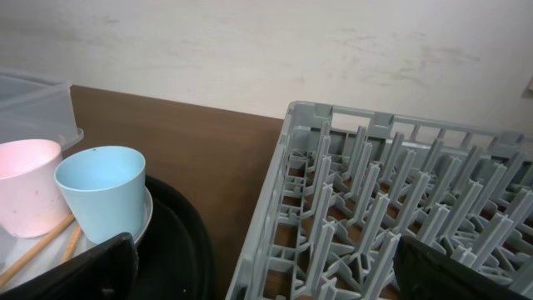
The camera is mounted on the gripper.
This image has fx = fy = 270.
Question: Estimate the straight-line distance from the gripper tips to the plate @ (x=15, y=246). In cm, please. Tell me briefly.
Answer: 32.1 cm.

Question: The gripper needs to line up with the blue cup; what side-to-side move does that take, in cm? Tell me briefly.
Answer: I'd say 18.6 cm to the left.

Question: Tell me how much farther the gripper must advance to line up with the blue cup. In cm, please. Tell me briefly.
Answer: About 19.2 cm along the axis.

